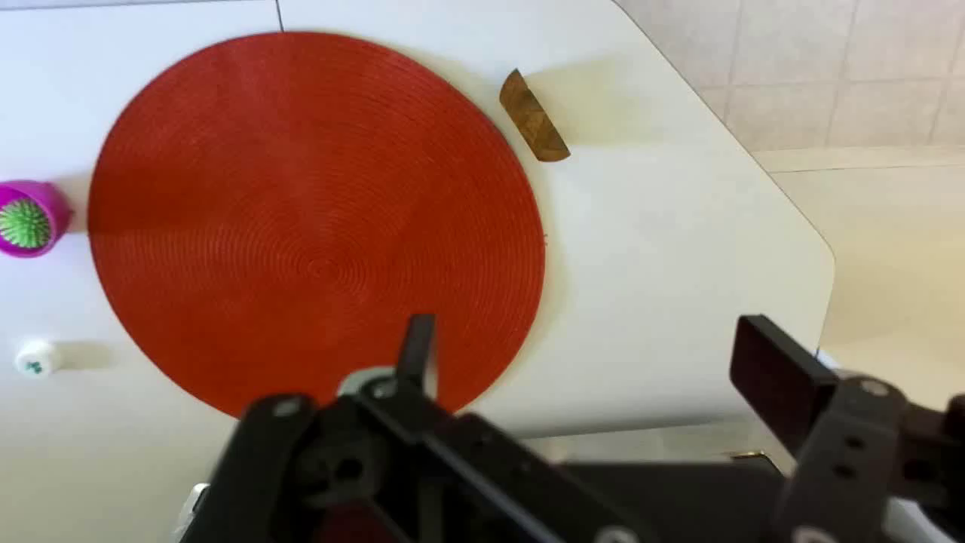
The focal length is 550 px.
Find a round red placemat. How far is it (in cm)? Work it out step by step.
Pixel: (313, 212)
Edge pixels: (90, 229), (537, 215)
Apparent size = sqrt((537 - 90)^2 + (229 - 215)^2) = 447 px
True size ≈ 36.1 cm
Depth = focal length * true size / apparent size = 550 * 36.1 / 447 = 44.4 cm
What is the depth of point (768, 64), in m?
1.134
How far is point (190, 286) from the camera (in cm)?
47.3
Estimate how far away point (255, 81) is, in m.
0.405
